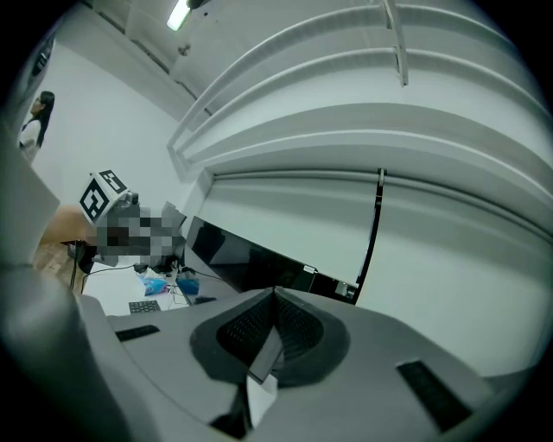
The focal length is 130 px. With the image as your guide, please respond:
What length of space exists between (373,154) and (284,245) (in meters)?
0.691

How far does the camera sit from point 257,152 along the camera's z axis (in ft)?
2.932

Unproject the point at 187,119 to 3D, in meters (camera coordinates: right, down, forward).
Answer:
(-0.884, -1.042, 0.946)

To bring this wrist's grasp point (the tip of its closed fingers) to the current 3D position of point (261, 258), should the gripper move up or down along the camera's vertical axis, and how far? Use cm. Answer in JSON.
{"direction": "down", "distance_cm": 3.5}

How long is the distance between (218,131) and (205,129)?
0.448ft

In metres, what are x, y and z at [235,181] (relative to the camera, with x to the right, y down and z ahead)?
(-0.429, -0.439, 1.297)

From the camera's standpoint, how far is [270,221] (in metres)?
0.893

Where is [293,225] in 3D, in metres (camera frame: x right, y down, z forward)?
(0.104, 0.014, 0.791)

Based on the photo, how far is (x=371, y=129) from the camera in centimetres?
51.0

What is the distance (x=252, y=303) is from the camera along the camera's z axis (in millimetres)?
81

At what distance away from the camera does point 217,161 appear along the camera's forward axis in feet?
4.110

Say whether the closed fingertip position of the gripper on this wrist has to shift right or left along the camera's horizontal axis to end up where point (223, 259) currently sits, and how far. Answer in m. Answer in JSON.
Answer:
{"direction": "left", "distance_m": 0.162}

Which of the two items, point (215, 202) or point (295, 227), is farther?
point (215, 202)

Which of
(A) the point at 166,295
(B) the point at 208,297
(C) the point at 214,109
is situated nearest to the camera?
(B) the point at 208,297

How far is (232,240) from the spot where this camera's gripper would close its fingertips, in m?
0.314

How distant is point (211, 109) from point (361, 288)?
3.309m

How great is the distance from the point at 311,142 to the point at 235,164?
0.762 meters

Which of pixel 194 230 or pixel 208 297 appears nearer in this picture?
pixel 208 297

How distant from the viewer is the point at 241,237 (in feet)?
1.239

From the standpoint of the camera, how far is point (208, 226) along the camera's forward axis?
488 mm

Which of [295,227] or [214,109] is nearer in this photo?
[295,227]

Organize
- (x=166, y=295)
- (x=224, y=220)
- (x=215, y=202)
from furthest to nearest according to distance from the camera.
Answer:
(x=215, y=202) > (x=224, y=220) > (x=166, y=295)

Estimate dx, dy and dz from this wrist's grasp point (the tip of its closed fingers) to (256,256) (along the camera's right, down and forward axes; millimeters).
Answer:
(-45, 34, 224)

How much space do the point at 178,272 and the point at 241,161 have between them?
95.7cm

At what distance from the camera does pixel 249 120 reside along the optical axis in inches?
35.03

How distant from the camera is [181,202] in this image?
4.915 ft

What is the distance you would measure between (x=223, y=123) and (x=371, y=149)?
48.03 inches
